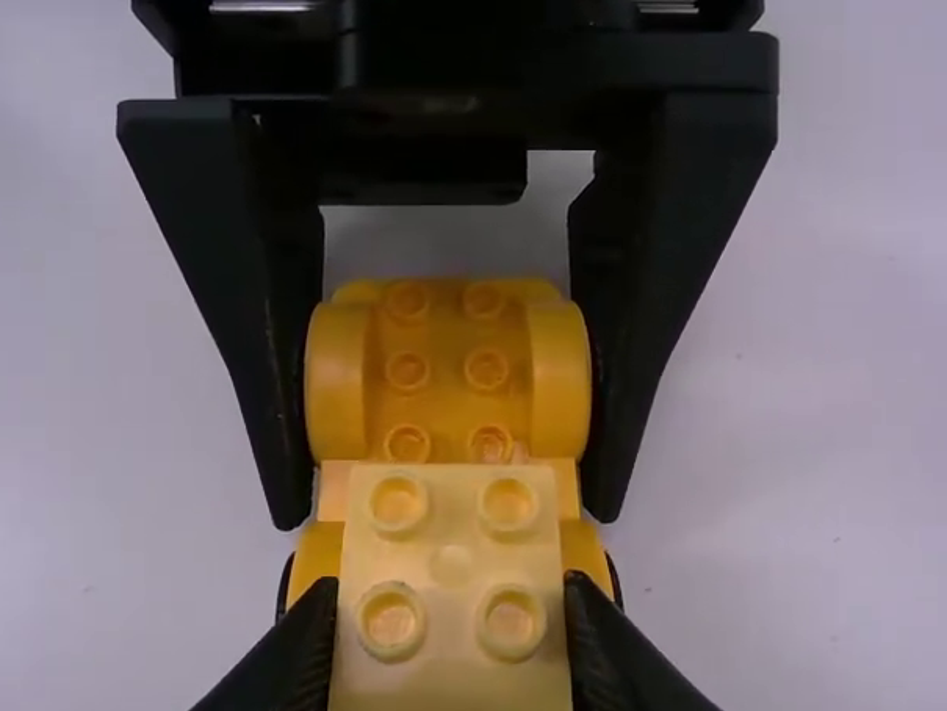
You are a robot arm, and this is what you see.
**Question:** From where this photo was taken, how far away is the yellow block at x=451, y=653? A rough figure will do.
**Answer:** The yellow block at x=451, y=653 sits about 0.08 m away.

